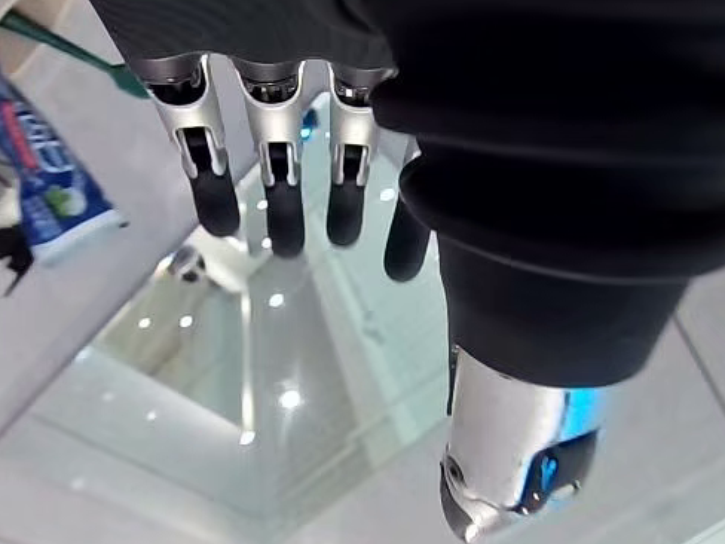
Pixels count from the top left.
sensor-to-spot at (614, 277) distance: 6.6 cm
distance from the spot at (614, 277) to the spot at (412, 37): 4.4 cm
the spot at (333, 48) → the spot at (535, 333) length: 7.2 cm
the spot at (535, 333) distance to camera: 9.8 cm
the spot at (309, 43) distance to camera: 8.9 cm
closer to camera (the spot at (412, 37) vs the spot at (333, 48)): the spot at (412, 37)
depth to the spot at (183, 49): 9.5 cm
